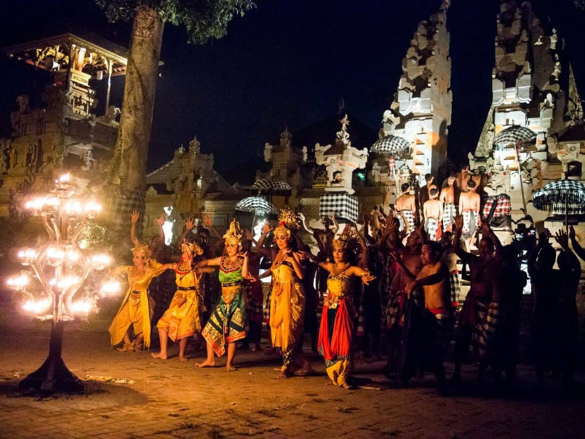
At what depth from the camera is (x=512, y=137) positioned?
56.6ft

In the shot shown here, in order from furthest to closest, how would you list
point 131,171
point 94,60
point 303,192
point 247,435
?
point 94,60 → point 303,192 → point 131,171 → point 247,435

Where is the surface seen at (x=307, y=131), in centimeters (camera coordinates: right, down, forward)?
(102, -589, 3941)

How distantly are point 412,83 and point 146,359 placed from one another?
1520cm

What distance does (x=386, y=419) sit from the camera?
18.4 ft

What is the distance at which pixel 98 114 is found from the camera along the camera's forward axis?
115 feet

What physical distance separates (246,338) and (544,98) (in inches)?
561

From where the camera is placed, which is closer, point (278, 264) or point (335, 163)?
point (278, 264)

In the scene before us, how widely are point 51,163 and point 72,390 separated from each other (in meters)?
23.7

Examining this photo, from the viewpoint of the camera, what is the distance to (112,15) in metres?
13.2

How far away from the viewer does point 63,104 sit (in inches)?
1103

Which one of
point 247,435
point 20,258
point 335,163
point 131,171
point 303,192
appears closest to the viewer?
point 247,435

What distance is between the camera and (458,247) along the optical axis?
766 centimetres

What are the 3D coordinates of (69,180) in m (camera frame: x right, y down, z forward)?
(-2.54, -0.45, 6.69)

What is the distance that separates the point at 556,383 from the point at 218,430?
5.08m

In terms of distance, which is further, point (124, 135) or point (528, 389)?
point (124, 135)

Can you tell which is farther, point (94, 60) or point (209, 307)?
point (94, 60)

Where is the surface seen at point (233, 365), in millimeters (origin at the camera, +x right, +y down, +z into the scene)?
(-836, 2061, 8273)

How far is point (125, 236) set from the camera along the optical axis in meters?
12.8

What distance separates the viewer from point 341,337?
7.07 metres

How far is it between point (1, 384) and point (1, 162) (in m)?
26.3

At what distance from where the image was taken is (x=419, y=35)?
20562mm

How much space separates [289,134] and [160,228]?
650 inches
